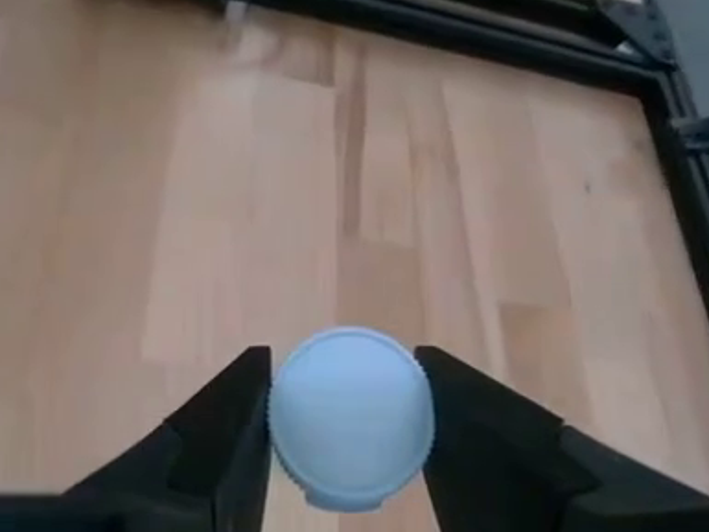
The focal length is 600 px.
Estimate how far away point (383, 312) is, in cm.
31.0
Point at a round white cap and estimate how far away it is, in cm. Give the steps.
Location: (350, 415)
Edge pixels: (351, 328), (351, 510)
Apparent size = 510 - 328 = 182 px
Real size ≈ 2.8 cm
Distance from the camera = focal length * real size / apparent size = 600 * 2.8 / 182 = 9.2 cm
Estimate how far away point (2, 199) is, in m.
0.28
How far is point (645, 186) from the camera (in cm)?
40.5
